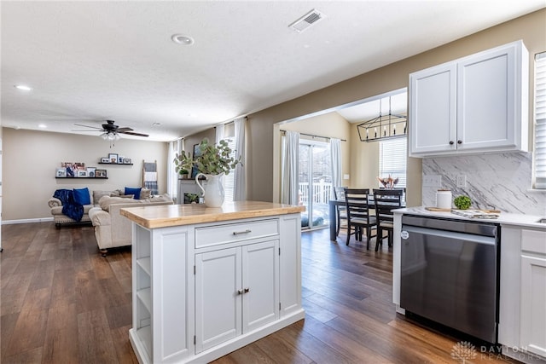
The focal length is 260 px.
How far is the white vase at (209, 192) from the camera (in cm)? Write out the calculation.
Edge pixels: (210, 174), (210, 207)
Actual size ~ 28.1 cm
Size in pixels = 207 - 174 = 33 px
Depth = focal length * actual size / size in pixels = 260 * 28.1 / 33 = 221.4 cm
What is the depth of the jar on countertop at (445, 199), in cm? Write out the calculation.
Edge pixels: (444, 189), (444, 209)
Actual size ~ 18.2 cm
Size in pixels = 209 - 189 = 20 px
Depth = focal length * actual size / size in pixels = 260 * 18.2 / 20 = 236.6 cm
